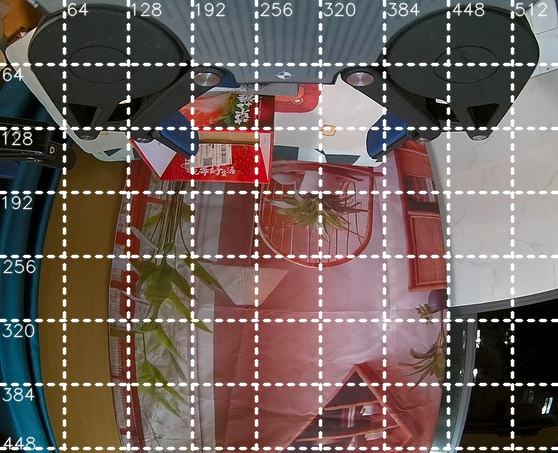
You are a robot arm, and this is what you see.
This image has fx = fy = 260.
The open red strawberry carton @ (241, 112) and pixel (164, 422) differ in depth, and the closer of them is the open red strawberry carton @ (241, 112).
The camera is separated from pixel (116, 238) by 76.9 centimetres.
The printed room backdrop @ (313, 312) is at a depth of 76.7 centimetres.
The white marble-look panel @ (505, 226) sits 78.9 centimetres from the camera.
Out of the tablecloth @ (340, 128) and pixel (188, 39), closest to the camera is pixel (188, 39).
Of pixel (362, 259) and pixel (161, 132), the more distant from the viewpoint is pixel (362, 259).
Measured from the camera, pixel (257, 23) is 4.2 centimetres away.
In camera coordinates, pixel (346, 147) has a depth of 70.9 centimetres.
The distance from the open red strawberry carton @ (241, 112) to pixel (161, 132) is 39.6 centimetres.
